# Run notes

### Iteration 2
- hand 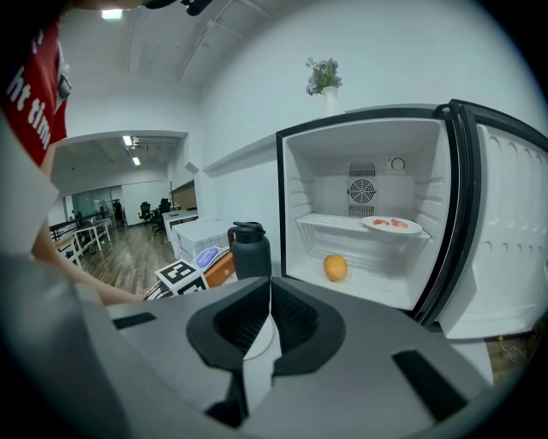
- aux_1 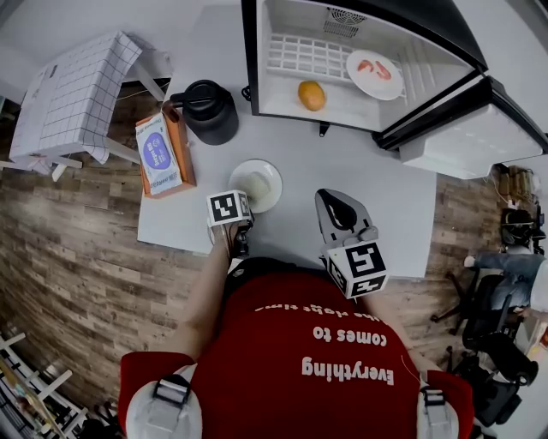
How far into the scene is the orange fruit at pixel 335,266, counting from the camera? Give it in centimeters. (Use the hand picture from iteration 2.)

around 32.8 centimeters

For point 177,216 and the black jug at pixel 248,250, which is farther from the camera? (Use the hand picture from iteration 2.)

point 177,216


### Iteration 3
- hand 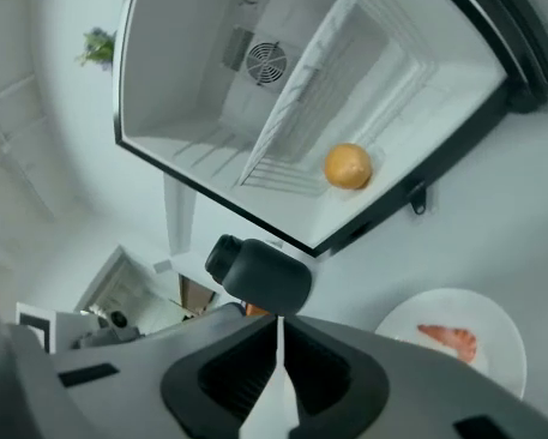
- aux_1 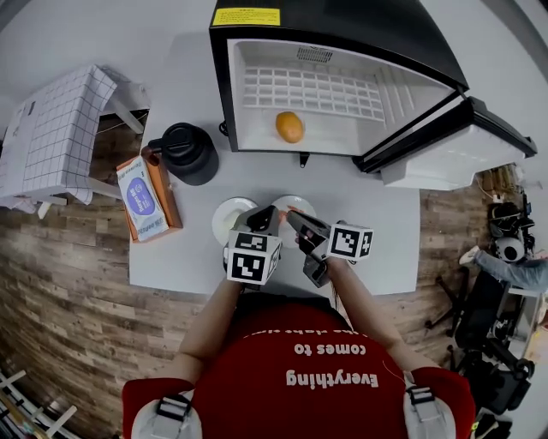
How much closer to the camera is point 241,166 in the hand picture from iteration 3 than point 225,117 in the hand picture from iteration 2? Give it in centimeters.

87.0 centimeters

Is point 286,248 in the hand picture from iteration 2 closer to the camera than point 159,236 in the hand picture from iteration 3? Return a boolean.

true

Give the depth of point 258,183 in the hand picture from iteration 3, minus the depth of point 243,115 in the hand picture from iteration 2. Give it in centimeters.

-69.0 centimeters

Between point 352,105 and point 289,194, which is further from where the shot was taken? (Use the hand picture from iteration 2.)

point 352,105

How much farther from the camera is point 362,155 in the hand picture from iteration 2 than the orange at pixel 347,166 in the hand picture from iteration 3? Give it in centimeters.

13.6 centimeters

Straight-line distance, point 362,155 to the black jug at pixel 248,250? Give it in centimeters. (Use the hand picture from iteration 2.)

around 50.0 centimeters

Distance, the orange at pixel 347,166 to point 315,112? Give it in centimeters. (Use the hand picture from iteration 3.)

around 20.3 centimeters

